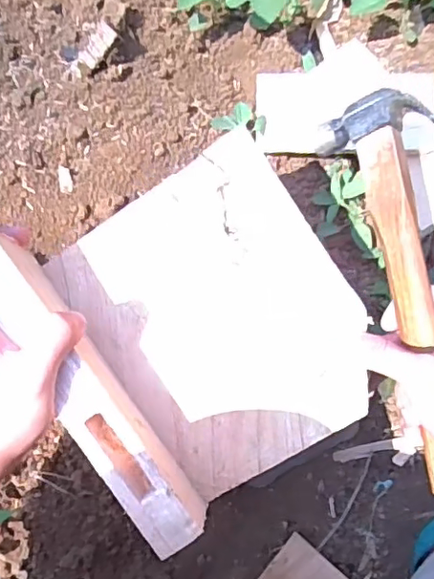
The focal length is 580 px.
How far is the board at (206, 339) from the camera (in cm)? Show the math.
Opposite edges: (142, 195), (312, 445)
Physical size ≈ 20.9 cm
Size in the image = √((312 - 142)² + (445 - 195)²) = 302 px
Distance from the camera = focal length · physical size / size in the image = 580 · 20.9 / 302 = 40.1 cm
